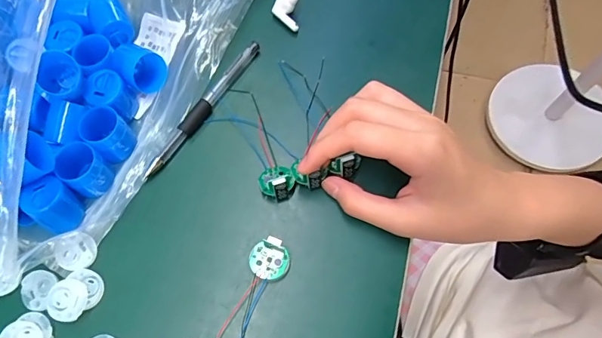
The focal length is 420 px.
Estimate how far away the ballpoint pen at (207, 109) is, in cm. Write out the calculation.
Edge pixels: (259, 45), (145, 176)
Actual span parallel to the image plane: about 12.8 cm
Span in the image = sqrt((259 - 145)^2 + (176 - 45)^2) = 174 px
Distance from the camera = focal length * actual span / span in the image = 420 * 12.8 / 174 = 30.9 cm
